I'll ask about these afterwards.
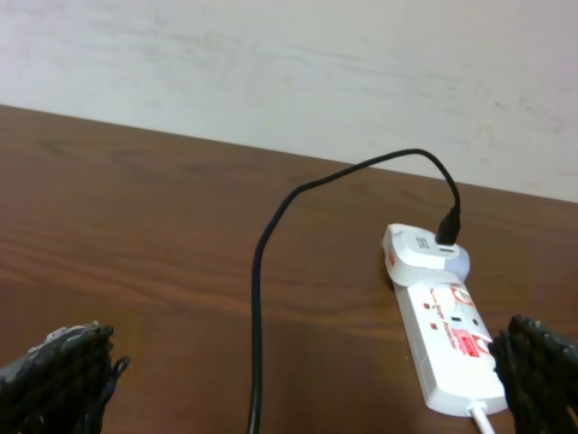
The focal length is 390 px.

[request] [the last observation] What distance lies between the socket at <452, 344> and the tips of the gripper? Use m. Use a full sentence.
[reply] Measured at the fingertips, my distance to the socket at <452, 344> is 0.239 meters.
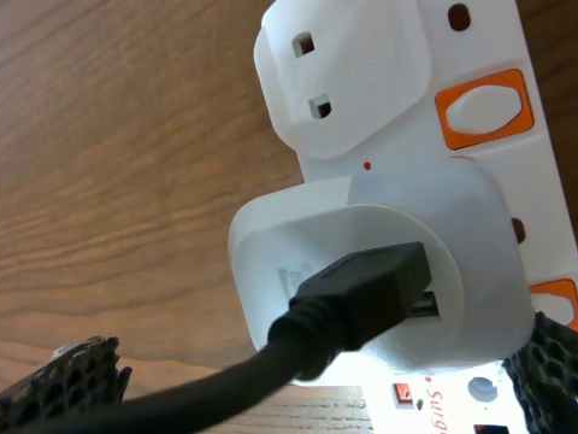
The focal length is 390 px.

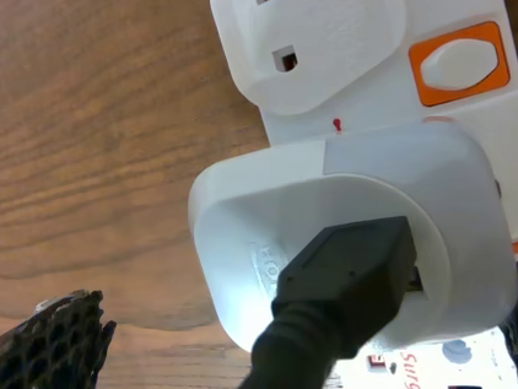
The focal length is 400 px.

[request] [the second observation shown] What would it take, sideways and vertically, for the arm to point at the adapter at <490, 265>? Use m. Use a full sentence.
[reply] Lining up the fingers on the adapter at <490, 265> means moving them 0.036 meters to the right and 0.032 meters up.
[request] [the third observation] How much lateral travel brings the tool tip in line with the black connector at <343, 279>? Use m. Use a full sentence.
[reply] Seen from the wrist camera, the black connector at <343, 279> is offset from the fingertips by 0.008 meters to the right.
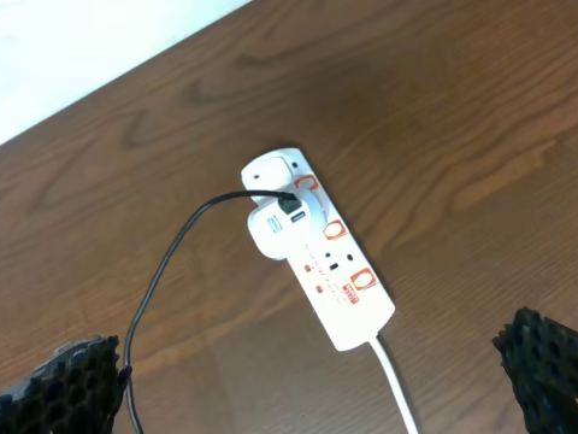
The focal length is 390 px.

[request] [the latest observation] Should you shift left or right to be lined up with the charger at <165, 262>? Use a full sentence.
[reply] To reach the charger at <165, 262>, the hand has to go left.
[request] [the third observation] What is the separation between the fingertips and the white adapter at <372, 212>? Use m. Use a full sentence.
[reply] The straight-line distance between the gripper tips and the white adapter at <372, 212> is 0.039 meters.
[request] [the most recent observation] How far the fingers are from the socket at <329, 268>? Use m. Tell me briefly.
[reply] Distance from the fingertips to the socket at <329, 268>: 0.273 meters.
